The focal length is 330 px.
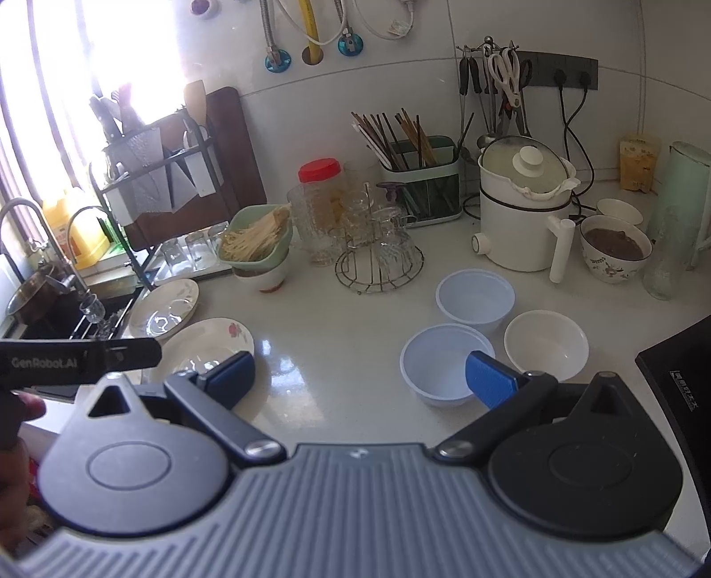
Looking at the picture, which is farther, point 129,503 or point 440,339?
point 440,339

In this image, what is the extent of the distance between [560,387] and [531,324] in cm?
37.2

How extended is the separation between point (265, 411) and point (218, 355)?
0.490 ft

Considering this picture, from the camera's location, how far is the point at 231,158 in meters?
0.636

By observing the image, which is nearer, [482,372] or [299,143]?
[482,372]

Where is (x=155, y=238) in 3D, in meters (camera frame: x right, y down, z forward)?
(-0.514, -0.079, 0.702)

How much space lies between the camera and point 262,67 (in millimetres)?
582

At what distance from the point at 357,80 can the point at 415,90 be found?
0.130 metres

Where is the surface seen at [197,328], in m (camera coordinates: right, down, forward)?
(-0.286, 0.102, 0.520)

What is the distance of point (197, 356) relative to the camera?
499 millimetres

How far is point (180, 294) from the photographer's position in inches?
25.55

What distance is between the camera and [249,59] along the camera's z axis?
568 millimetres

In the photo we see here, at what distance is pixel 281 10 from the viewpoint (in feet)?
1.634

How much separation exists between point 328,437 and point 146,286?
59.5 cm

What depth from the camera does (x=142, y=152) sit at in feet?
1.678

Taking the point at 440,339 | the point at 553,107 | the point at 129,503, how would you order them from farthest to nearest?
the point at 553,107, the point at 440,339, the point at 129,503

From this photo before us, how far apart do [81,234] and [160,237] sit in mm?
408

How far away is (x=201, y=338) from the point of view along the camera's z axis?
0.517 meters

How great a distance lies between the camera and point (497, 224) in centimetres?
51.4

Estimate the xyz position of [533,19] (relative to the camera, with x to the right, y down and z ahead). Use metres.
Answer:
(0.403, -0.585, 0.513)

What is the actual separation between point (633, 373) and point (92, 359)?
572mm

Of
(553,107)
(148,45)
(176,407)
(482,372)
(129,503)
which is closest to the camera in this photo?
(129,503)

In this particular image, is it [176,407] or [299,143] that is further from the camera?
[299,143]
